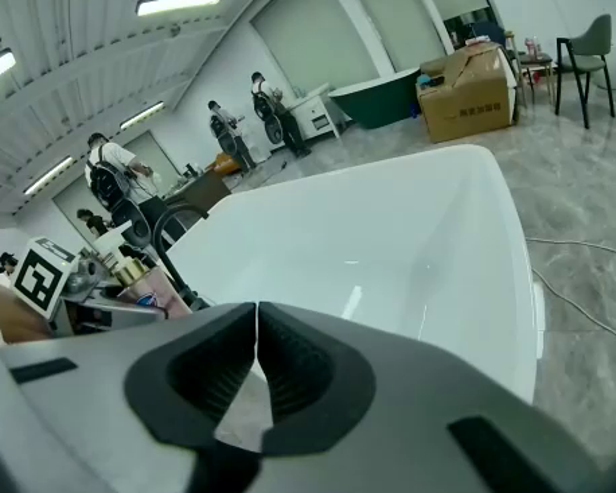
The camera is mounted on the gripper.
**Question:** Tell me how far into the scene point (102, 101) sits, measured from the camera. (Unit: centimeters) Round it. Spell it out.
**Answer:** one hundred eighty-seven centimetres

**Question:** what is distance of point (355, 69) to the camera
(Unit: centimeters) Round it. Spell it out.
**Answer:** two hundred forty-six centimetres

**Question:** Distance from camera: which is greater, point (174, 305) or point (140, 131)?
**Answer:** point (140, 131)

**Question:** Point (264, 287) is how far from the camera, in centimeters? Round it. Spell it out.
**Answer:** one hundred twenty-three centimetres

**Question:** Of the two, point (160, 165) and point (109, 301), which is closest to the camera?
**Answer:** point (109, 301)

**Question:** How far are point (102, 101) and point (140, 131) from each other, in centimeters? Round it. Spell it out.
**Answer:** one hundred sixty-five centimetres

